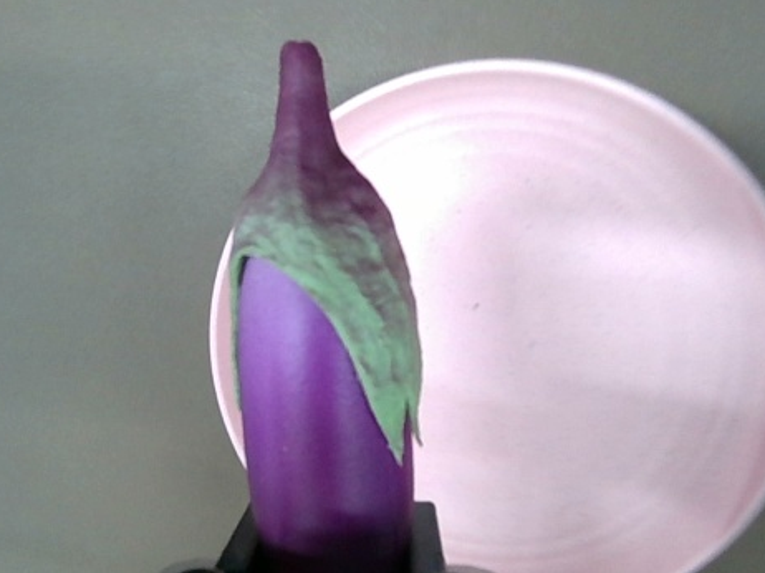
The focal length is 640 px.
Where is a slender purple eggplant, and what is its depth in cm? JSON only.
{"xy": [322, 293], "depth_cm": 10.6}
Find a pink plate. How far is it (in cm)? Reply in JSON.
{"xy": [616, 328], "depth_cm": 21.7}
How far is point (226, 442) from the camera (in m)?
0.27
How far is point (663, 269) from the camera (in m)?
0.21
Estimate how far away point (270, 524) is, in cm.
12.3
